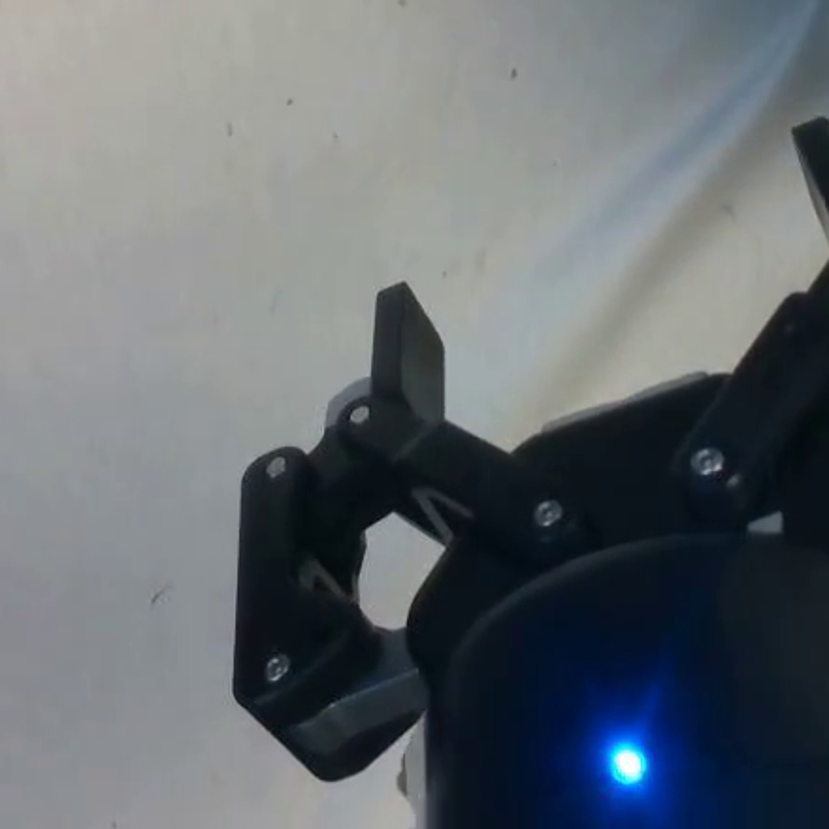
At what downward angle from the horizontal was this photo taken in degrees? 64°
